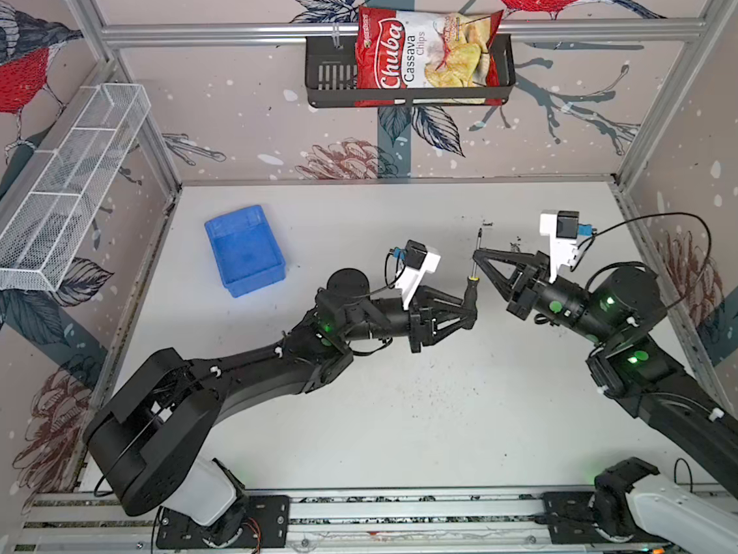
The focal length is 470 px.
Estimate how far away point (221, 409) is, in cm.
48.0
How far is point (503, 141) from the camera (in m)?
1.192
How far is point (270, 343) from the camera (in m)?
0.593
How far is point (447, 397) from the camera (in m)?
0.878
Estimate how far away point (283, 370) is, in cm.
56.5
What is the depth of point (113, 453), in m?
0.443
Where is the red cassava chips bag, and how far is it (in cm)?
(395, 48), 88.7 cm
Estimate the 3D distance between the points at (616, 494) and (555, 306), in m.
0.288
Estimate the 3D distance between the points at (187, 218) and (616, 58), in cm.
105.6
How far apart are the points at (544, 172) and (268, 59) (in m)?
0.760
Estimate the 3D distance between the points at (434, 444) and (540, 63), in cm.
80.9
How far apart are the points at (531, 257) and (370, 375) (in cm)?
41.8
